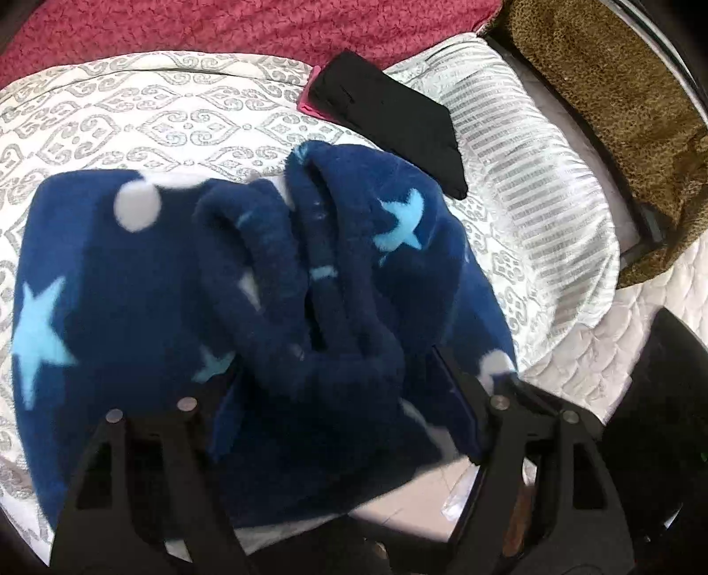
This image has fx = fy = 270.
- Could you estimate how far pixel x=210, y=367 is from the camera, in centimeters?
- Roughly 10.3 centimeters from the viewpoint.
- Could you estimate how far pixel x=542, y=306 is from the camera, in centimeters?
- Roughly 39.1 centimeters from the viewpoint.
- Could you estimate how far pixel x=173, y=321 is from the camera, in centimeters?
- Roughly 10.2 centimeters from the viewpoint.
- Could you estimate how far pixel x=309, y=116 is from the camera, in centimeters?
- Roughly 30.8 centimeters from the viewpoint.
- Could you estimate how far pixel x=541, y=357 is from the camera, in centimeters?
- Roughly 37.7 centimeters from the viewpoint.
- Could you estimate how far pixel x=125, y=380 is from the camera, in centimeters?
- Roughly 8.2 centimeters from the viewpoint.
